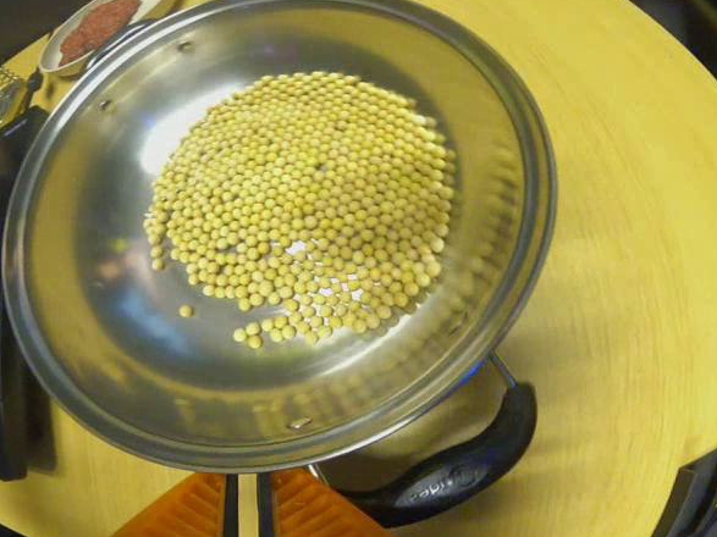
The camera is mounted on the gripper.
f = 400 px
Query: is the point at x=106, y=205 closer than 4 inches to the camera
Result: nope
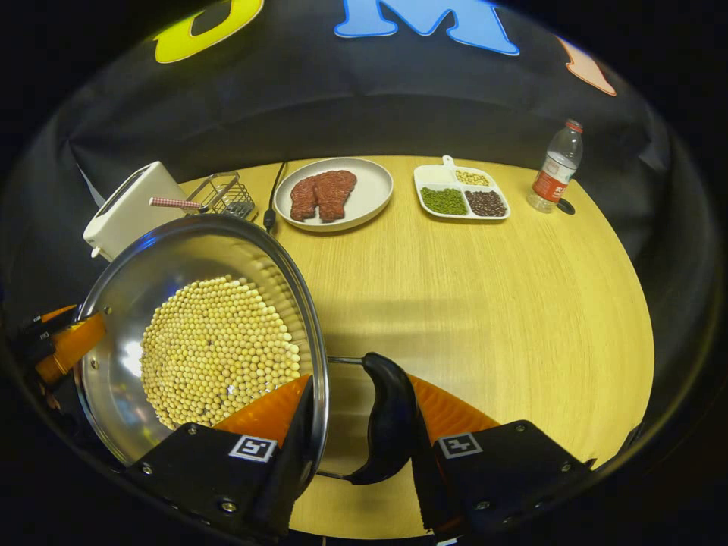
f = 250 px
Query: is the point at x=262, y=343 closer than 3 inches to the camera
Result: nope
